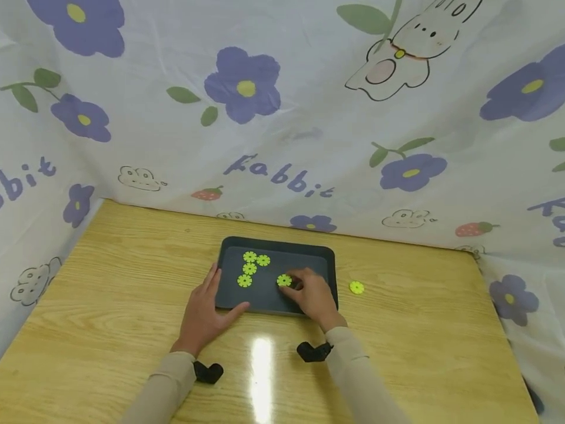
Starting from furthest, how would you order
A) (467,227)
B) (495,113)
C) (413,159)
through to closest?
(467,227) → (413,159) → (495,113)

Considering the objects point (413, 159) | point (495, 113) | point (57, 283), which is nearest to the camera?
point (495, 113)

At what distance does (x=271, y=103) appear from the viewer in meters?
0.423

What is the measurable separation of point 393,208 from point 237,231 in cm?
36.9

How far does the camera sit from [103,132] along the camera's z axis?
0.516m

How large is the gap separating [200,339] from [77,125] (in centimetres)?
48.8

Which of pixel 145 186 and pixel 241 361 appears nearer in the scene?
pixel 241 361

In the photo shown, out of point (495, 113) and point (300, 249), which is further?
point (300, 249)

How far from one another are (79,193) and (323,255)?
595mm

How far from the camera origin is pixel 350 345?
18.12 inches

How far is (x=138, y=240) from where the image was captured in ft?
2.219

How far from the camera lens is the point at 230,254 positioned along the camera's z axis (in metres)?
0.681

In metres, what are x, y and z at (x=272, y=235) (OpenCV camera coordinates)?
(-0.026, 0.066, 0.725)

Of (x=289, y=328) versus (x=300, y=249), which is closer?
(x=289, y=328)

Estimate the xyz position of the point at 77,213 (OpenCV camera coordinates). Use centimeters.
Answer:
(-47.6, 0.4, 64.4)

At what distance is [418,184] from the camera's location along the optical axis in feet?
1.877

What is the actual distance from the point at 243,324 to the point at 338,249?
0.305m

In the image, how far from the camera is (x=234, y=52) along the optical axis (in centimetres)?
37.7

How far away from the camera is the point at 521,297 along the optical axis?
637 millimetres

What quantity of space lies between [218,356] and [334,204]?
41.5 cm

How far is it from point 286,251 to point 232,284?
15.8 centimetres

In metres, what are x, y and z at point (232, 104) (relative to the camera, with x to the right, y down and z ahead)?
(-0.077, -0.182, 0.438)

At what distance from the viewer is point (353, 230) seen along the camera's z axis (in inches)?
29.11
